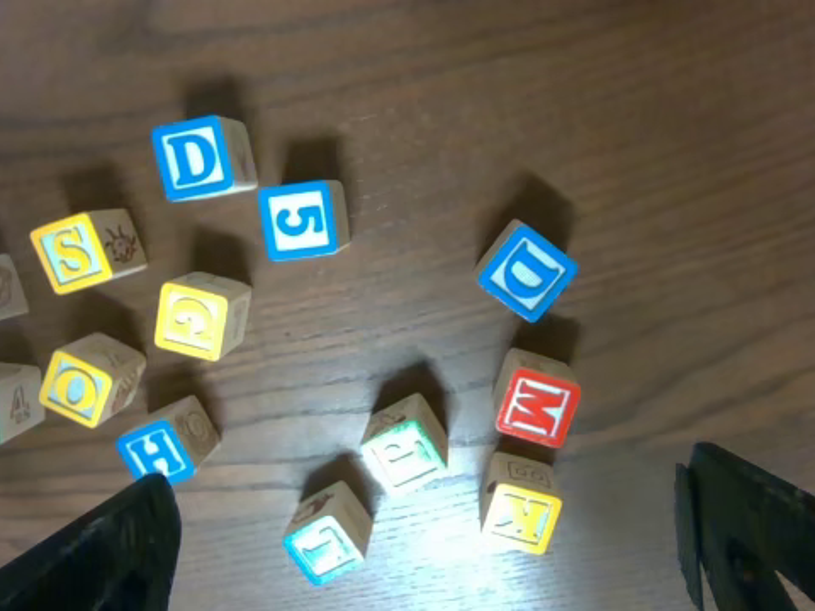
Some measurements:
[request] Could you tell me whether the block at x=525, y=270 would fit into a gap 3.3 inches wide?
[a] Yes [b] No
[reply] [a] Yes
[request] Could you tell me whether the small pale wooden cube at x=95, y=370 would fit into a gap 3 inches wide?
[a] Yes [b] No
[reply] [a] Yes
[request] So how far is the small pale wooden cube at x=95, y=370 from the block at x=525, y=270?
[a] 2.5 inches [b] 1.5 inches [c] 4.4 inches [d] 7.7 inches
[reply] [d] 7.7 inches
